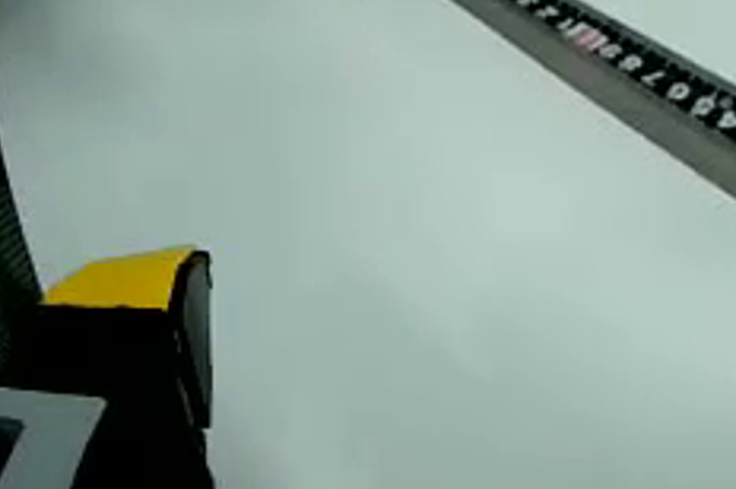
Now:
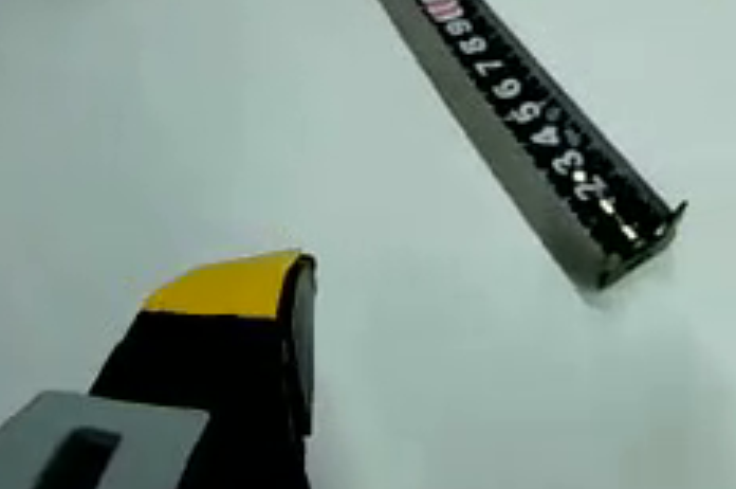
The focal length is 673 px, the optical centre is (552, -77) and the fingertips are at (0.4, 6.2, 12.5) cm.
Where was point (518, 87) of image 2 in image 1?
[687, 89]
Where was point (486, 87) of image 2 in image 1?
[661, 96]
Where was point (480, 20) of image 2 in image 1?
[627, 41]
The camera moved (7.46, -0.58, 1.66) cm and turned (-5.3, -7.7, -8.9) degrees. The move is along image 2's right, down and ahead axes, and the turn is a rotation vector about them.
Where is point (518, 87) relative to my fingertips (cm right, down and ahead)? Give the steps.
In image 1: (687, 89)
Lens distortion: small
Without the rotation = (687, 89) rotated by (5.3, 7.7, 8.9) degrees = (757, 55)
Shift in x = 757 - 518 = 239 px
Pixels from centre = 757 - 552 = 205 px
Depth = (focal length * move right - pixels from centre * move ahead) / shift = (673 * 7.46 - 205 * 1.66) / 239 = (5020.58 - 340.3) / 239 = 4680.28 / 239 = 19.6 cm
Right of the camera = (x - centre x) * depth / focal length = (518 - 552) * 19.6 / 673 = -1.0 cm
Down from the camera = (y - centre y) * depth / focal length = (87 - (-77)) * 19.6 / 673 = 4.8 cm
Offset = (right, down, depth) - fingertips = (-1.0, 4.8, 19.6) - (0.4, 6.2, 12.5) = (-1.4, -1.4, 7.1) cm
If I closed now, would that point be between the fingertips? no
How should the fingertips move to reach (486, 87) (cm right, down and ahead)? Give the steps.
In image 1: (661, 96)
Lens distortion: small
Without the rotation = (661, 96) rotated by (5.3, 7.7, 8.9) degrees = (729, 57)
Shift in x = 729 - 486 = 243 px
Pixels from centre = 729 - 552 = 177 px
Depth = (focal length * move right - pixels from centre * move ahead) / shift = (673 * 7.46 - 177 * 1.66) / 243 = (5020.58 - 293.82) / 243 = 4726.76 / 243 = 19.5 cm
Right of the camera: about -2.0 cm
Down from the camera: about 4.9 cm
Offset = (right, down, depth) - fingertips = (-2.0, 4.9, 19.5) - (0.4, 6.2, 12.5) = (-2.4, -1.3, 7.0) cm
If I closed now, would that point be between the fingertips? no
